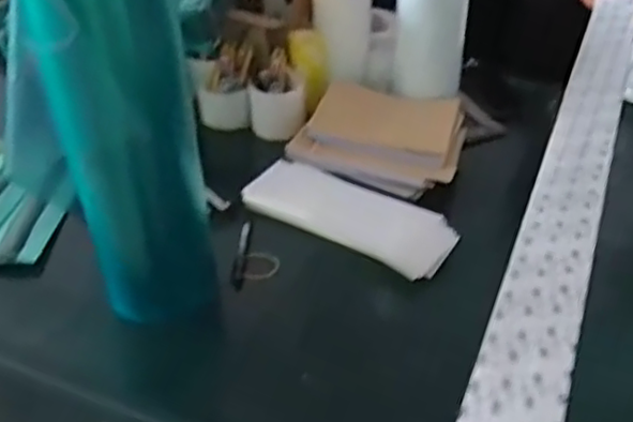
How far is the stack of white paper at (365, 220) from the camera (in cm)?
97.2
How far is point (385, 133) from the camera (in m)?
1.03
